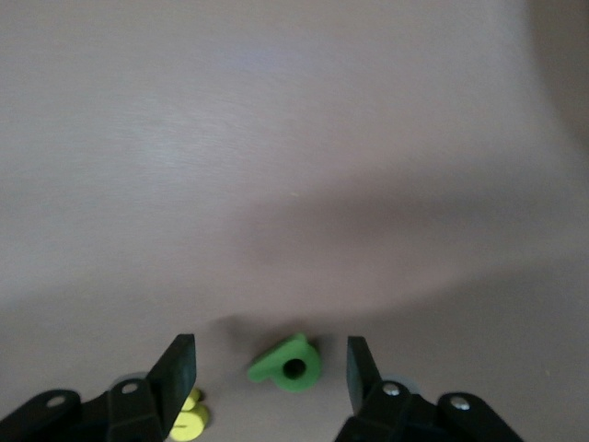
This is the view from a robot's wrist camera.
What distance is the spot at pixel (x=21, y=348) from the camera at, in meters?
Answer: It's roughly 0.187 m from the lens.
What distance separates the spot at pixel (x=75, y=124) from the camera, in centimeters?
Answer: It's 16.9 cm away.
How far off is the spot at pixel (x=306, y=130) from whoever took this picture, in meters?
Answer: Close to 0.160 m.
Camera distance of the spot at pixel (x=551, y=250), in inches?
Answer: About 6.2 in from the camera.
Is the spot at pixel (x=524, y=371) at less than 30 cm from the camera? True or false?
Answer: true
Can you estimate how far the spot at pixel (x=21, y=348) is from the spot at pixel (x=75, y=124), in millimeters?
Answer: That's roughly 122 mm.
